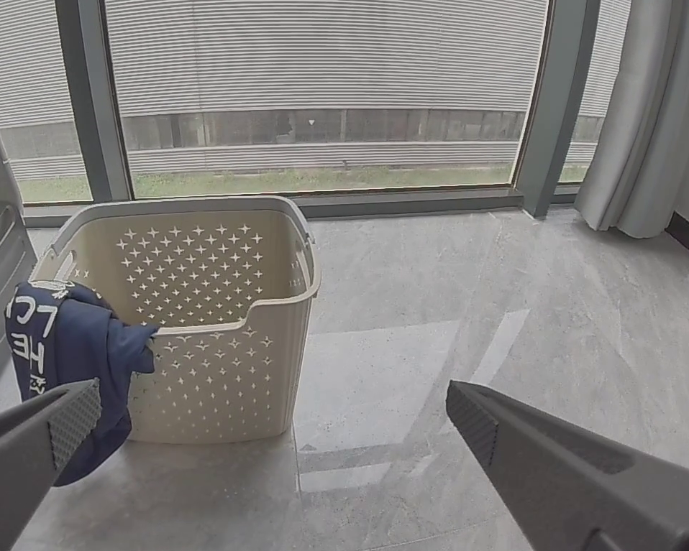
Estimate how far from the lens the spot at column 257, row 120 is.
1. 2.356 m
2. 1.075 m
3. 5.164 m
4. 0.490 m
2
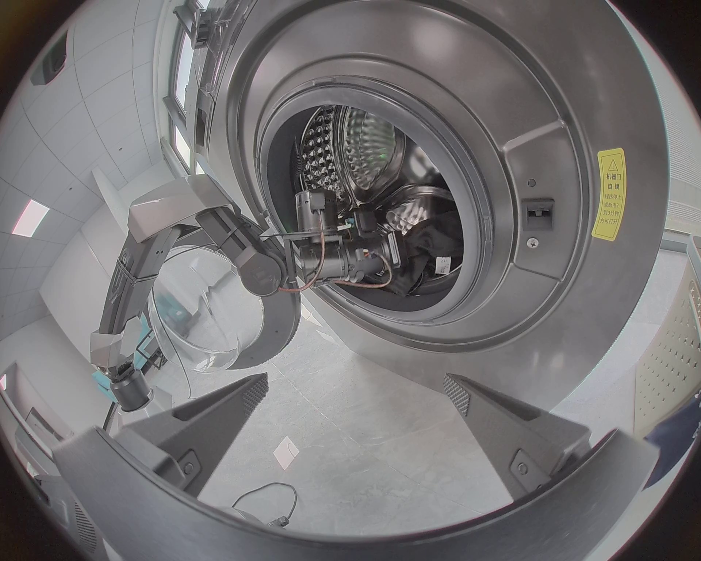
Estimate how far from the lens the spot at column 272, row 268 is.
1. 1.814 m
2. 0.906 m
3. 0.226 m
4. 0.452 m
3
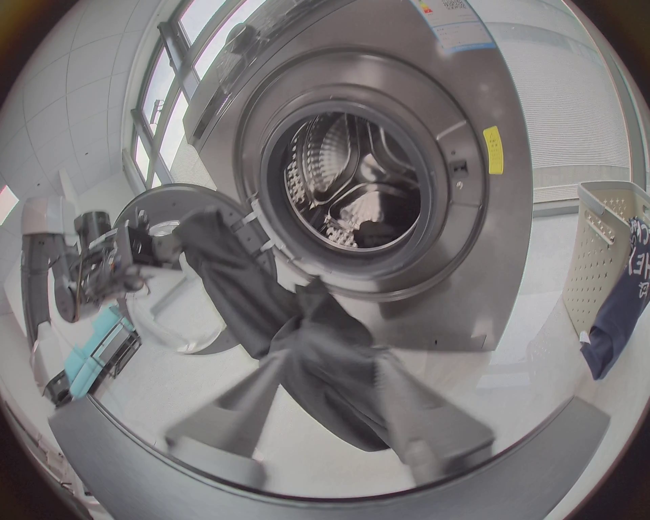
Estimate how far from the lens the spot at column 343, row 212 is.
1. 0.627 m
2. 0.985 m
1
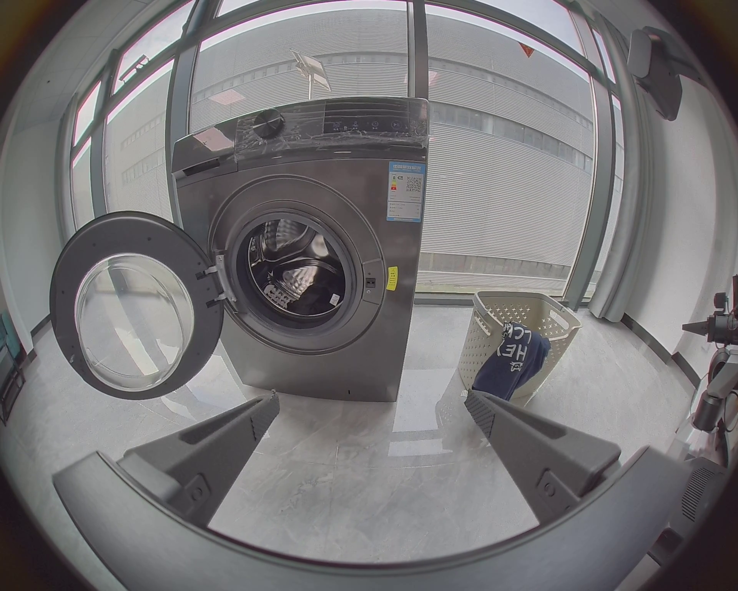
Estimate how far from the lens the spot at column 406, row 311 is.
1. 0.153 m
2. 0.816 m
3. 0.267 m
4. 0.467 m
4
